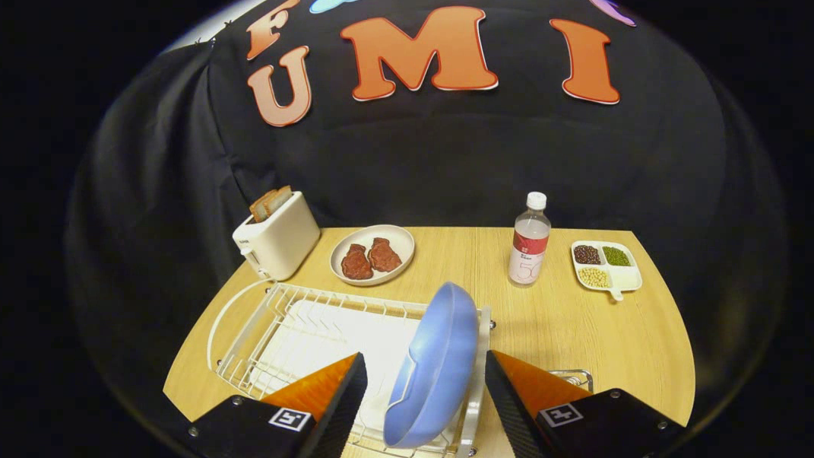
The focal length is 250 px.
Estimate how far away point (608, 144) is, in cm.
41.0
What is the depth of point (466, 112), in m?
0.466
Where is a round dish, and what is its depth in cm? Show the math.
Location: (397, 234)
Endpoints: (331, 267), (414, 243)
Apparent span = √((414 - 331)² + (267 - 243)²) = 86 px
Physical span ≈ 19.4 cm
Depth = focal length × physical span / apparent span = 250 × 19.4 / 86 = 56.4 cm
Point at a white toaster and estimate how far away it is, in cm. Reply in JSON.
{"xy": [275, 242], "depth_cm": 47.0}
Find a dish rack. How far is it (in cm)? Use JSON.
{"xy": [309, 326], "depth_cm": 40.1}
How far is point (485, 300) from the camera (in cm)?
41.1
